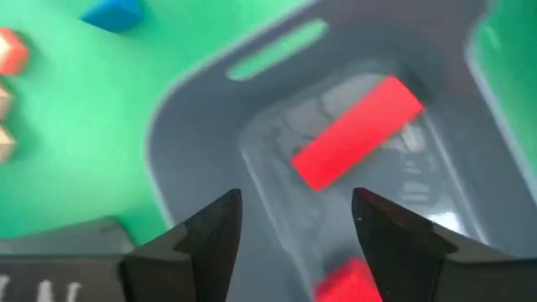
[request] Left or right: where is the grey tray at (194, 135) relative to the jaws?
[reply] left
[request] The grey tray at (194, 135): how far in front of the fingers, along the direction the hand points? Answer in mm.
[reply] approx. 39 mm
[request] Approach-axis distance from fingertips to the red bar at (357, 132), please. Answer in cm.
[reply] approx. 4.4 cm
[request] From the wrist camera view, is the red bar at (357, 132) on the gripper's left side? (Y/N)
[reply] N
